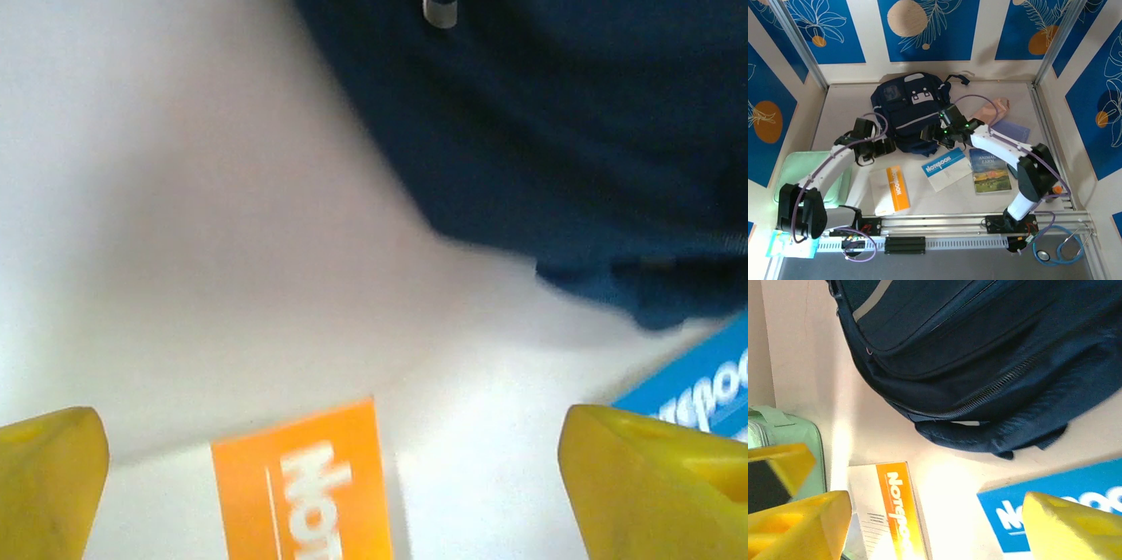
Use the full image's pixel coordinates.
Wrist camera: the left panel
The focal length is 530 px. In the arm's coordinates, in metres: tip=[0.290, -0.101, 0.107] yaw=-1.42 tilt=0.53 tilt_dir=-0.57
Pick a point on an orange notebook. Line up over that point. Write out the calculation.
Orange notebook: pixel (304, 493)
Where the gripper would land: (235, 326)
Offset right in the image ≈ 0.024 m
Offset up in the image ≈ -0.065 m
Image right, in the arm's axes = (cos(yaw), sin(yaw)) = (cos(-1.42), sin(-1.42)) = (0.150, -0.989)
Image up, in the arm's axes = (-sin(yaw), cos(yaw)) = (0.989, 0.150)
Move = offset right × image right + offset up × image up = 0.024 × (0.150, -0.989) + (-0.065) × (0.989, 0.150) = (-0.061, -0.033) m
Goal = tip + move = (0.290, -0.101) + (-0.061, -0.033) = (0.229, -0.134) m
Distance to move = √((-0.061)² + (-0.033)²) = 0.069 m
Already lined up (within 0.02 m)? 0.069 ≥ 0.02, so no
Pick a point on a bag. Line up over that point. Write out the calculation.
Bag: pixel (538, 91)
Where the gripper would land: (235, 326)
Offset right in the image ≈ 0.087 m
Offset up in the image ≈ 0.074 m
Image right, in the arm's axes = (cos(yaw), sin(yaw)) = (cos(-1.42), sin(-1.42)) = (0.150, -0.989)
Image up, in the arm's axes = (-sin(yaw), cos(yaw)) = (0.989, 0.150)
Move = offset right × image right + offset up × image up = 0.087 × (0.150, -0.989) + 0.074 × (0.989, 0.150) = (0.086, -0.075) m
Goal = tip + move = (0.290, -0.101) + (0.086, -0.075) = (0.376, -0.176) m
Distance to move = √(0.086² + (-0.075)²) = 0.114 m
Already lined up (within 0.02 m)? 0.114 ≥ 0.02, so no
